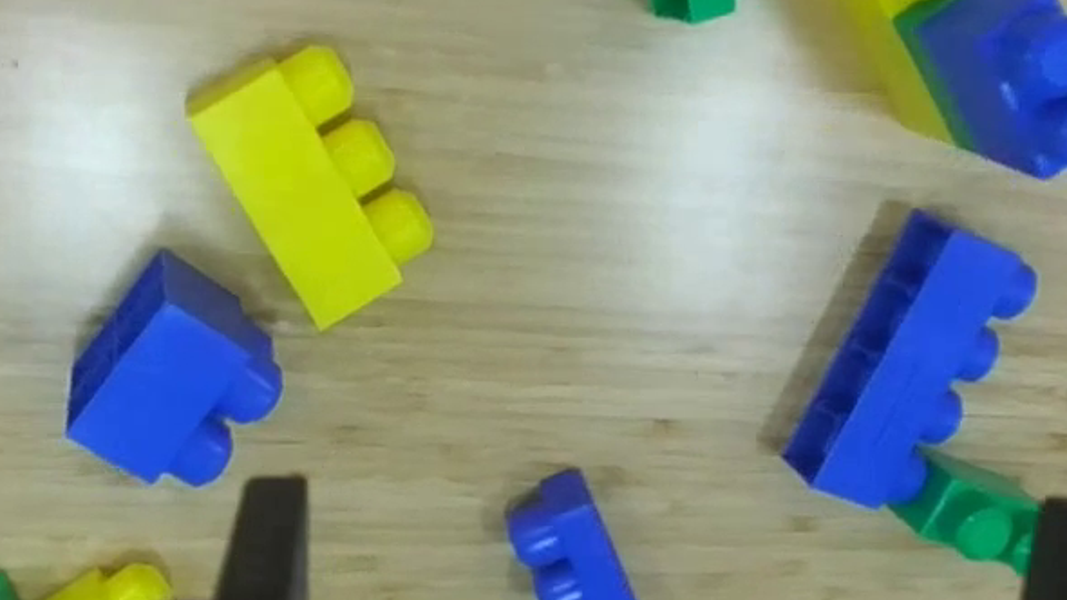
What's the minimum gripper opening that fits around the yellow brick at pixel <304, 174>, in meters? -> I'd estimate 0.057 meters.
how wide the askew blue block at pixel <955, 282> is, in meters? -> About 0.052 meters, judging by the image.
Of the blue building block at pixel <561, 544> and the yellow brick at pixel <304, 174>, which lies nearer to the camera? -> Should be the yellow brick.
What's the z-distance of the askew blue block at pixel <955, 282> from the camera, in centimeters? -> 55.0 centimeters.
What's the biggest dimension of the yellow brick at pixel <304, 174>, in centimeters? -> I'd guess 9.7 centimeters.
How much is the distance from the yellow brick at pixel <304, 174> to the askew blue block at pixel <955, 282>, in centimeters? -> Approximately 27.4 centimeters.
